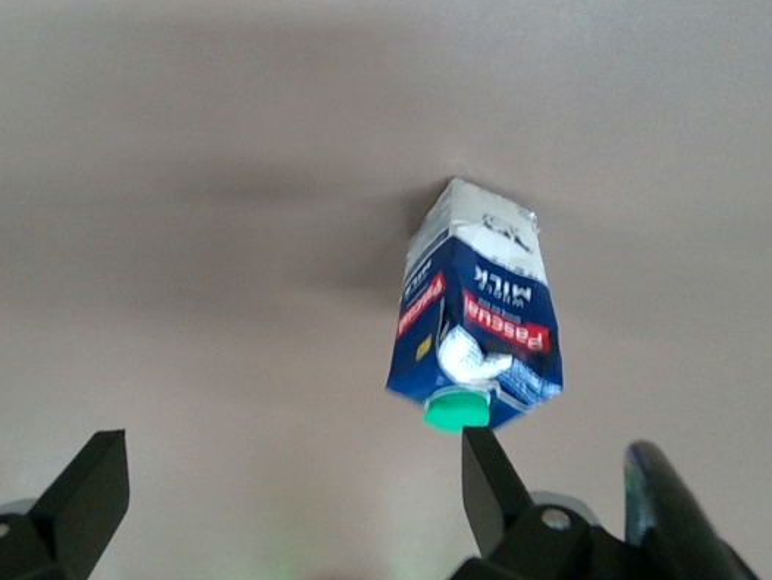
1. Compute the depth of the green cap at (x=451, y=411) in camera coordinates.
289 mm
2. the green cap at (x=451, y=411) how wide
32 mm
